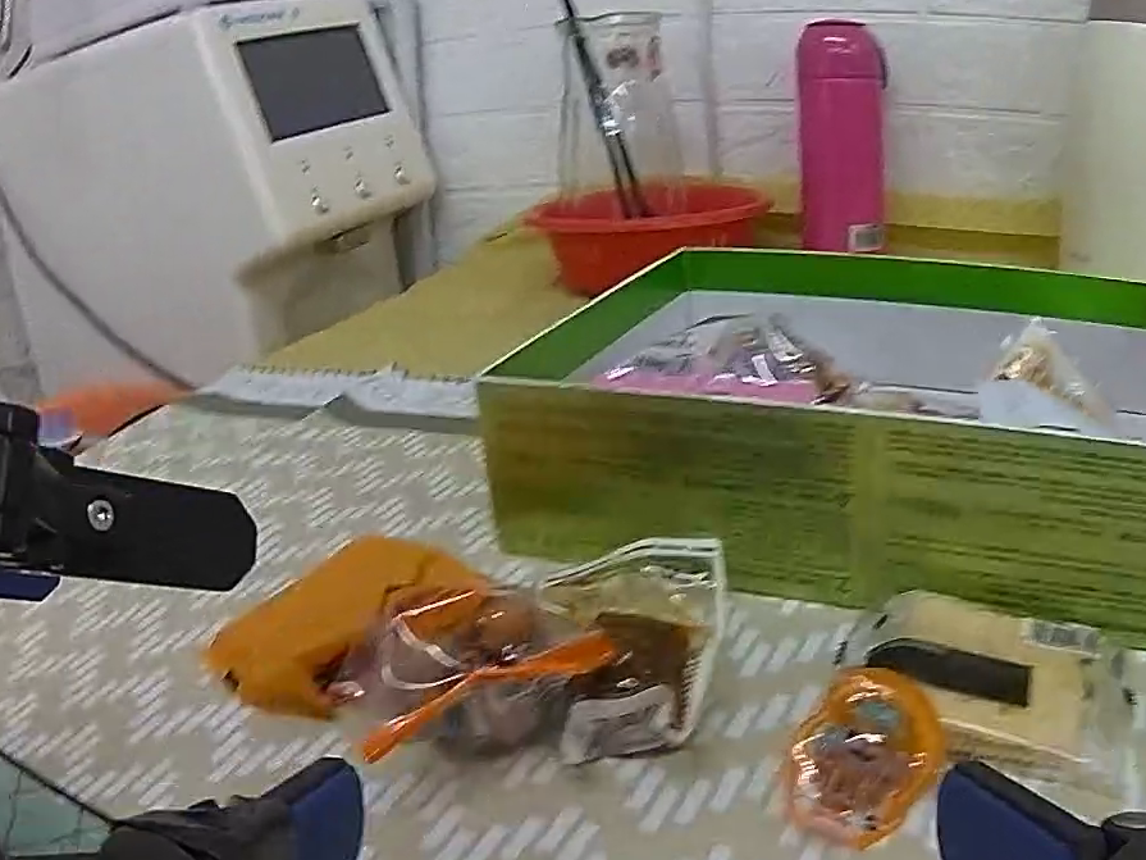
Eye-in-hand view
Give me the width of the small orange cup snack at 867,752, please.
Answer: 3.6 centimetres
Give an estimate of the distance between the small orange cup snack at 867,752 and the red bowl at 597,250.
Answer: 51.3 centimetres
